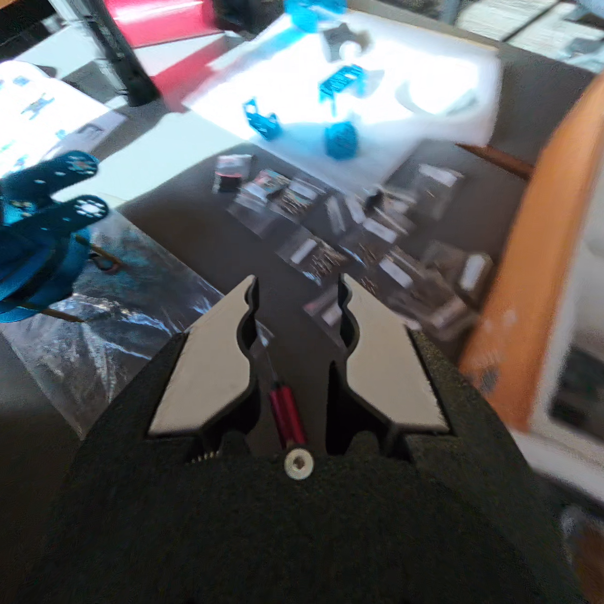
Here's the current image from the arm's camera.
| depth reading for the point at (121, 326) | 0.25 m |
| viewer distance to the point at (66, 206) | 0.19 m |
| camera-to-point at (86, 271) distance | 0.28 m |
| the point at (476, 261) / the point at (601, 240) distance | 0.07 m |
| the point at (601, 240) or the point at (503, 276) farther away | The point at (503, 276) |
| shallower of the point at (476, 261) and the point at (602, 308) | The point at (602, 308) |
